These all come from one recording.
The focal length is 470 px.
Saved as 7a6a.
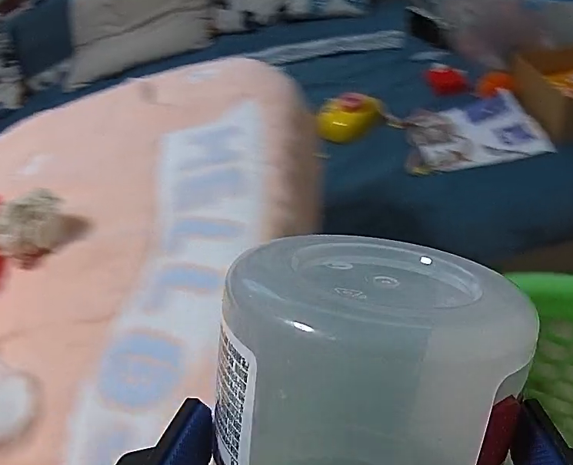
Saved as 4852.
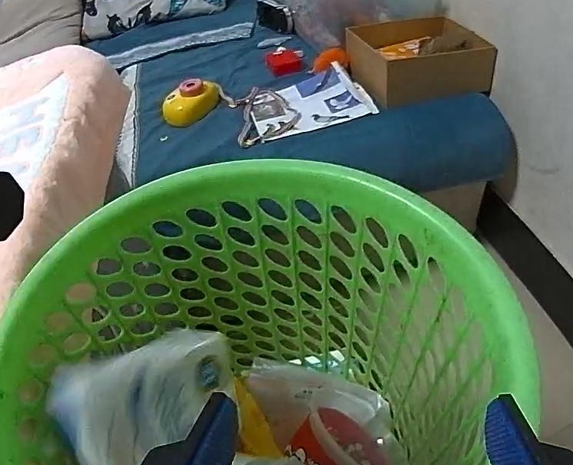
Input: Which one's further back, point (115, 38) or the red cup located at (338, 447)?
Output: point (115, 38)
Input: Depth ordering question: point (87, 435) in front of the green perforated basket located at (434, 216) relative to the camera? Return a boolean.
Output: true
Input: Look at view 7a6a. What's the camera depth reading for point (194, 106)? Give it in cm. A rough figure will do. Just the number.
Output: 47
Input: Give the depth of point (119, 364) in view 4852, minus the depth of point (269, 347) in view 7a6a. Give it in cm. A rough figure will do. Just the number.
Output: 17
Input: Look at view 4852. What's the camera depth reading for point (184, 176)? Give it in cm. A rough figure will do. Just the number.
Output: 29
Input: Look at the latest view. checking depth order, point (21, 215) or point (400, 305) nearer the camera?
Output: point (21, 215)
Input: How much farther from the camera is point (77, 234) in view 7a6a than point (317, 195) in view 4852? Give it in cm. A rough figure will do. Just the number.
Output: 7
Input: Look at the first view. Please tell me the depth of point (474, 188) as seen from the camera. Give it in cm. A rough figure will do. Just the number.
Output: 74
